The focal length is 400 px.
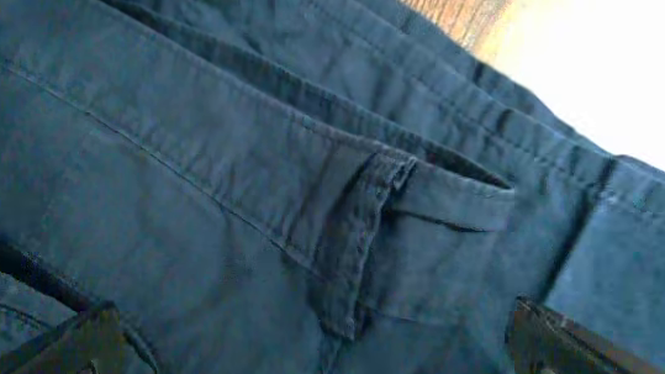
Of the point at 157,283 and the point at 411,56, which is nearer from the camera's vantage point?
the point at 157,283

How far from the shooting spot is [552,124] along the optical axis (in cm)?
15.3

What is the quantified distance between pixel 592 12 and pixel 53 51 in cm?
21.0

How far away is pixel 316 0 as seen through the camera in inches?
6.49

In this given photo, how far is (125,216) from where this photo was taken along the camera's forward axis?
0.462 feet

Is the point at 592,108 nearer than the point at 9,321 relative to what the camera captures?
No

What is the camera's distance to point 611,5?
15.7cm

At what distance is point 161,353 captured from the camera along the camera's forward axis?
0.13 meters

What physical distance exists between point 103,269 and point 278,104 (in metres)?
0.09

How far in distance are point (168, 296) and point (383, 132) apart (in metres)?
0.10

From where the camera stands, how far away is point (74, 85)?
0.15 metres

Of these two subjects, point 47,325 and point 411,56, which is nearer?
point 47,325

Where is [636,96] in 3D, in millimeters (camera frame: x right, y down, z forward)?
(115, -34, 154)

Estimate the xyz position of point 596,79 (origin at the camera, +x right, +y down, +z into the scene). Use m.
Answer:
(0.102, -0.041, 0.156)

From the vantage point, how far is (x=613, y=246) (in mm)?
134

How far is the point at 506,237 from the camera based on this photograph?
0.14 m

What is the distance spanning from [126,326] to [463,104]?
143 millimetres
